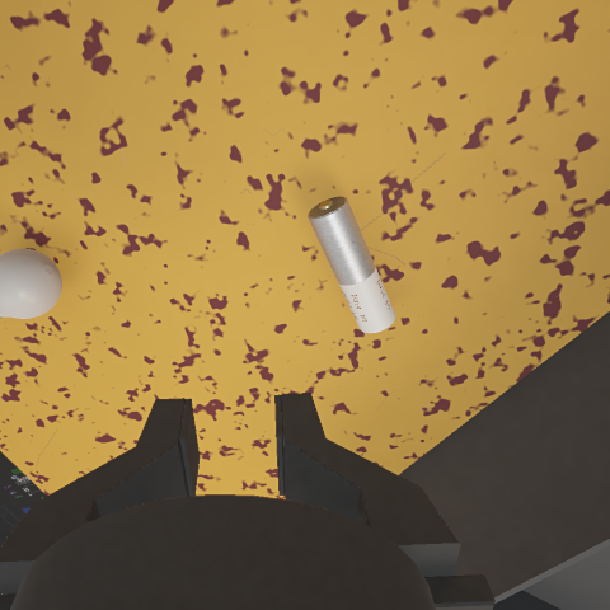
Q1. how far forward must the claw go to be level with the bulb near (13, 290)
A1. That'd be 5.1 centimeters.

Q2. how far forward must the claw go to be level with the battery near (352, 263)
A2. That'd be 4.7 centimeters.

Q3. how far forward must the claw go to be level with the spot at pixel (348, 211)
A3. That'd be 5.0 centimeters.

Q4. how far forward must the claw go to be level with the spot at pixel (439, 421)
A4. That'd be 5.9 centimeters.

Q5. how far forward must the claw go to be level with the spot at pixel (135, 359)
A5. That'd be 7.4 centimeters.

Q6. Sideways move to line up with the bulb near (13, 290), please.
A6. That's 7.9 centimeters to the left.

